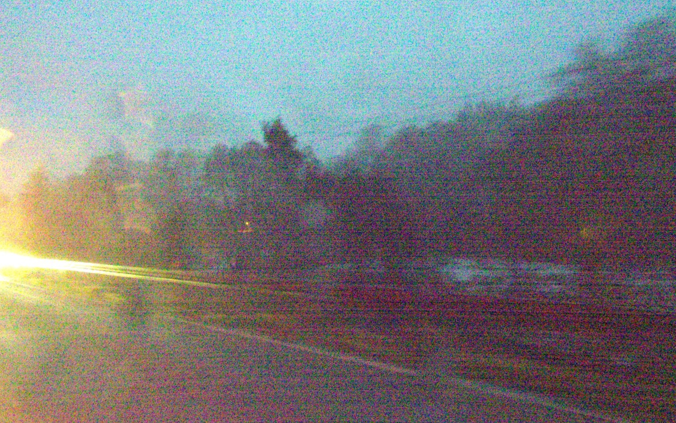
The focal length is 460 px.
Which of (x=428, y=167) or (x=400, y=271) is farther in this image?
(x=428, y=167)

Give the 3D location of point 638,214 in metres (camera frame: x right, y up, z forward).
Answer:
(13.01, -0.12, 19.45)

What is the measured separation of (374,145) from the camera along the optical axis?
4271 centimetres

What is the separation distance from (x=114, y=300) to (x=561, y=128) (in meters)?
17.9

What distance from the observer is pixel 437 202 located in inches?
1707

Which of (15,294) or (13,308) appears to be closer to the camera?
(13,308)

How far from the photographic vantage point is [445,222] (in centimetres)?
3536

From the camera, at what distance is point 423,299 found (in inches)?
1503

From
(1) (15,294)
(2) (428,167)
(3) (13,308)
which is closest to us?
(3) (13,308)

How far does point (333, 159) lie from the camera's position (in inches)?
1842

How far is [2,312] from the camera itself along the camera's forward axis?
965 centimetres

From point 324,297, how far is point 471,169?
20745 mm

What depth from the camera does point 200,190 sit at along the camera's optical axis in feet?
249

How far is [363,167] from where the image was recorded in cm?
4656

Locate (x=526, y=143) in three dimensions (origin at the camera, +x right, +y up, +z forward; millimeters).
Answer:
(12364, 4312, 29823)

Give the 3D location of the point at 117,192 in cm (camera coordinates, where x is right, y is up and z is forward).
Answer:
(-3686, 306, 7723)

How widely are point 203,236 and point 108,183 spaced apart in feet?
58.4

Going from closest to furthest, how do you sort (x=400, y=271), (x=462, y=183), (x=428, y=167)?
(x=400, y=271), (x=462, y=183), (x=428, y=167)

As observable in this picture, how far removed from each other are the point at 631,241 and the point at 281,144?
5083cm

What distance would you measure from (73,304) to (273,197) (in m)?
55.0

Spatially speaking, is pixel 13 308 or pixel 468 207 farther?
pixel 468 207

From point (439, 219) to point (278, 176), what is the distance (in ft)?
106

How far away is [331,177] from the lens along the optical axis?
4755cm
